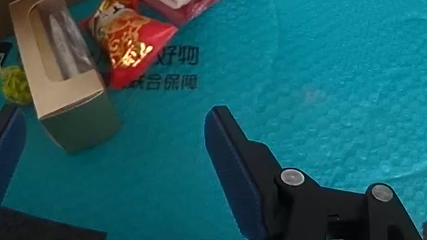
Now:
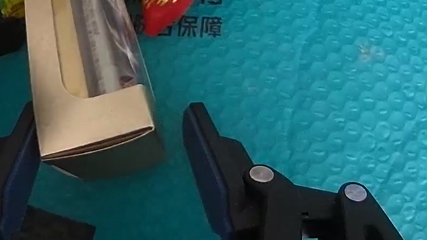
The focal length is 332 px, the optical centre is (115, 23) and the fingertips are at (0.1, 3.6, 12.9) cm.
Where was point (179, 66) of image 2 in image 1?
[164, 112]
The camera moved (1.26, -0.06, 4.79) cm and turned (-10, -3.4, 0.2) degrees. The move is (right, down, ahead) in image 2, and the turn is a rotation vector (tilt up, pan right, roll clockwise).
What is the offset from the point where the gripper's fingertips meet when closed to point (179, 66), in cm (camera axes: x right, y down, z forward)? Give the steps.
In image 1: (164, 112)
Lens distortion: too large to triangulate
Depth ~ 14.3 cm
Right of the camera = (x - centre x) * depth / focal length = (179 - 115) * 14.3 / 332 = 2.8 cm
Down from the camera = (y - centre y) * depth / focal length = (66 - 23) * 14.3 / 332 = 1.9 cm
From the fingertips = (right, down, depth) - fingertips = (2.8, 1.9, 14.3) - (0.1, 3.6, 12.9) = (2.7, -1.7, 1.4) cm
Would closing now pinch that exact spot? no
